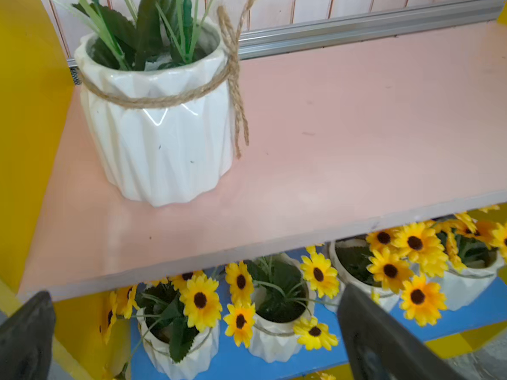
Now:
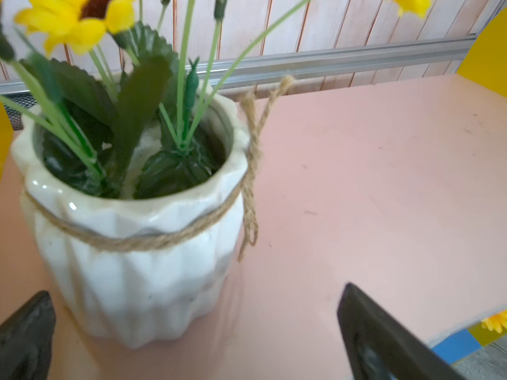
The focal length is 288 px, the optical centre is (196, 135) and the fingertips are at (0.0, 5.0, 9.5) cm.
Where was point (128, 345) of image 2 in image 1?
[152, 203]
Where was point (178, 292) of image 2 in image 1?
[181, 151]
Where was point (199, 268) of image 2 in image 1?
[194, 132]
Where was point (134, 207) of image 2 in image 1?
[144, 73]
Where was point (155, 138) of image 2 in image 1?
[167, 56]
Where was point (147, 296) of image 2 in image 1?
[157, 146]
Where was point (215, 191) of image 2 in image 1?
[197, 66]
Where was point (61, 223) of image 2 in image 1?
[103, 93]
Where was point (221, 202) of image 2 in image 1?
[206, 80]
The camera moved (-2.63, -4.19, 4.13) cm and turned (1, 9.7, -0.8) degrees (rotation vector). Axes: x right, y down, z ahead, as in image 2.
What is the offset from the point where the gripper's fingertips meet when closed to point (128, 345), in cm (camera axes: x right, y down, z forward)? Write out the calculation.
Match in image 1: (152, 203)
Lens distortion: small
Corrected for the turn = (152, 203) rotated by (-1, -9.7, 0.8) degrees = (99, 210)
Shift in y = 210 − 345 = -135 px
Pixels from centre = 210 − 135 = 75 px
Depth = (focal length × move down − pixels from centre × move ahead) ÷ shift = (288 × (-4.19) − 75 × 4.13) ÷ (-135) = (-1206.72 − 309.75) ÷ (-135) = -1516.47 ÷ (-135) = 11.2 cm
Right of the camera ≈ -2.7 cm
Down from the camera ≈ 7.6 cm
From the fingertips = (right, down, depth) − fingertips = (-2.7, 7.6, 11.2) − (0.0, 5.0, 9.5) = (-2.7, 2.6, 1.7) cm
Would closing now pinch that exact spot? no
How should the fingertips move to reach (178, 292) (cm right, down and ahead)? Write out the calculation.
Match in image 1: (181, 151)
Lens distortion: small
Corrected for the turn = (181, 151) rotated by (-1, -9.7, 0.8) degrees = (131, 156)
Shift in y = 156 − 292 = -136 px
Pixels from centre = 156 − 135 = 21 px
Depth = (focal length × move down − pixels from centre × move ahead) ÷ shift = (288 × (-4.19) − 21 × 4.13) ÷ (-136) = (-1206.72 − 86.73) ÷ (-136) = -1293.45 ÷ (-136) = 9.5 cm
Right of the camera ≈ -0.6 cm
Down from the camera ≈ 4.9 cm
From the fingertips = (right, down, depth) − fingertips = (-0.6, 4.9, 9.5) − (0.0, 5.0, 9.5) = (-0.6, -0.1, 0.0) cm
Would closing now pinch that exact spot? yes
